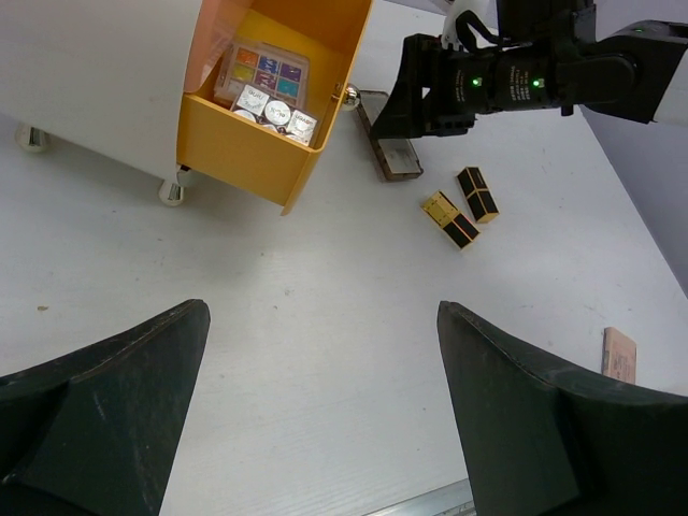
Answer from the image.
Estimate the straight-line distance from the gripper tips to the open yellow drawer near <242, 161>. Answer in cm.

17.0 cm

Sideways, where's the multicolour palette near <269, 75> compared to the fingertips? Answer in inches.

Left: 2.1 in

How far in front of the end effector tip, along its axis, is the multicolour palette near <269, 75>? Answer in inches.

10.4 in

